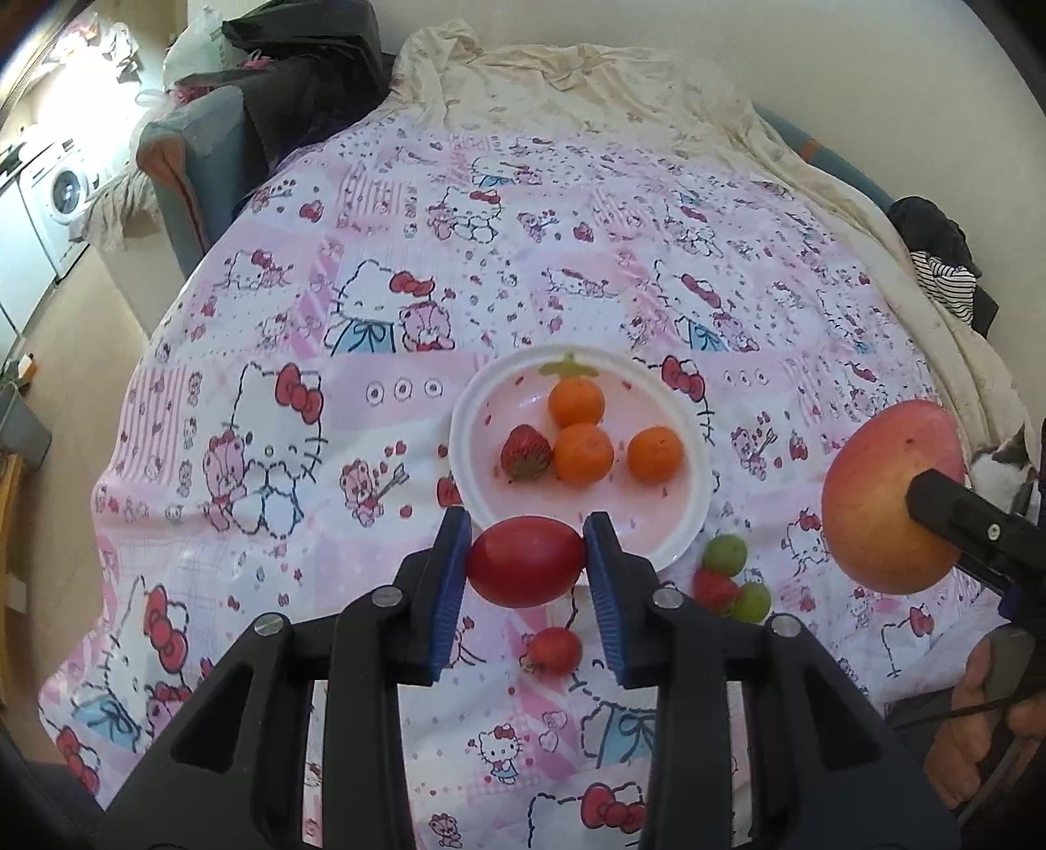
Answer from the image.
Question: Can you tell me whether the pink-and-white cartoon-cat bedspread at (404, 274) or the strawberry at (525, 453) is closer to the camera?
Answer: the strawberry

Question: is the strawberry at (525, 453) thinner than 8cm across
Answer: yes

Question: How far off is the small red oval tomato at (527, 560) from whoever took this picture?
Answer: 10.6cm

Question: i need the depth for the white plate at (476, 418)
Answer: 28.9cm

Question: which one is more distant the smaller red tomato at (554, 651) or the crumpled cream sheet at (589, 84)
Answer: the crumpled cream sheet

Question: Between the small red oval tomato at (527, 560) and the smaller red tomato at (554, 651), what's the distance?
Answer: 13.5cm

